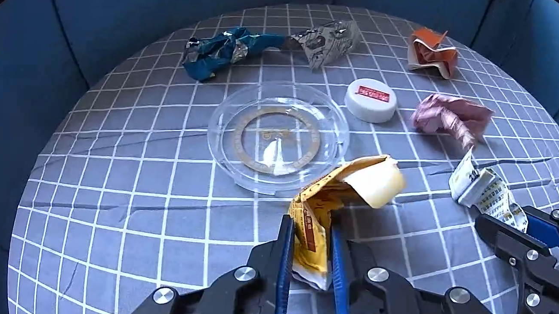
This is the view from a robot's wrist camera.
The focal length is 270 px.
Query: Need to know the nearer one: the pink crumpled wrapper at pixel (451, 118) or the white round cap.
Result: the pink crumpled wrapper
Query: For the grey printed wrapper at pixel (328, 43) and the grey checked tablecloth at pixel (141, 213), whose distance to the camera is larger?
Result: the grey printed wrapper
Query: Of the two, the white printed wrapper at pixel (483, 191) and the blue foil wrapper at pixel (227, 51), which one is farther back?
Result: the blue foil wrapper
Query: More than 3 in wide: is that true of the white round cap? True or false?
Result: false
